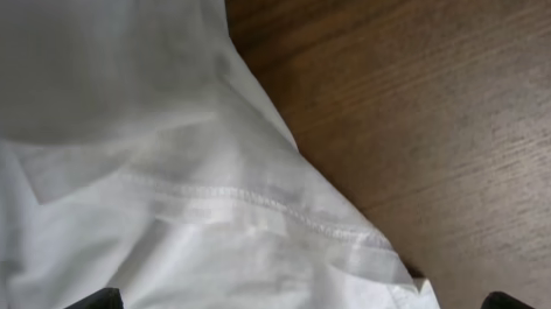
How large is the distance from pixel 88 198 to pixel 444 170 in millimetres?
158

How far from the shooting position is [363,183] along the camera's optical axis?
164mm

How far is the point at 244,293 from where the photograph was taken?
0.189 meters

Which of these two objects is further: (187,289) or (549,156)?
(187,289)

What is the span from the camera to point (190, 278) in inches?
7.36

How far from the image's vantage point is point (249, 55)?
147mm

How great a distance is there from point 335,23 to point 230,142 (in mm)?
62

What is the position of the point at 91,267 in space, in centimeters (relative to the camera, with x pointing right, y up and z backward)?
(-8.9, -5.5, -18.8)

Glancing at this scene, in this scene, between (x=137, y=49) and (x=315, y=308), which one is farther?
(x=315, y=308)

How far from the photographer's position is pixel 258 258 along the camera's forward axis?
18.0cm

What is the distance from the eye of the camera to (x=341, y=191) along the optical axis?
0.166 meters

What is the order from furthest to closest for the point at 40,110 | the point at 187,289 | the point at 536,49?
the point at 187,289 → the point at 40,110 → the point at 536,49

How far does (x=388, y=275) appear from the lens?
0.590ft

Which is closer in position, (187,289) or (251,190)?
(251,190)

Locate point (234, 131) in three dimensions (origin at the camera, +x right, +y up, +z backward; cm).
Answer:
(-1.7, 0.9, -15.7)

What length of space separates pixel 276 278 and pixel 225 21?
11.9 centimetres

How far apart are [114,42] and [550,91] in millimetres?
170

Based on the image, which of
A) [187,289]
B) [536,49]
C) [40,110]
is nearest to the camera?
[536,49]

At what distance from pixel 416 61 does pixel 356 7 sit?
3.0cm

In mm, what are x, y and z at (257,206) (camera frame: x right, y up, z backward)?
(-8, -24, -170)

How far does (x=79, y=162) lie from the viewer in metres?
0.167

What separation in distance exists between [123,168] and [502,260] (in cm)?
18.2

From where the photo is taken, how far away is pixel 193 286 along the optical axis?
18.9 cm
